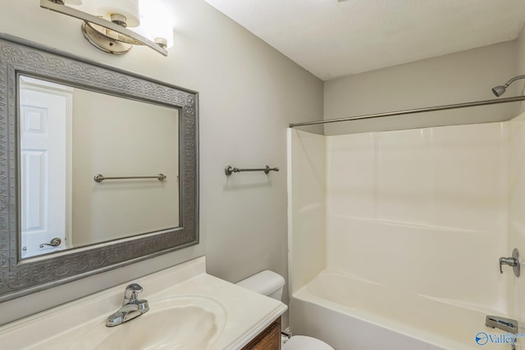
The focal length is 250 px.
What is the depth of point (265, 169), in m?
1.535
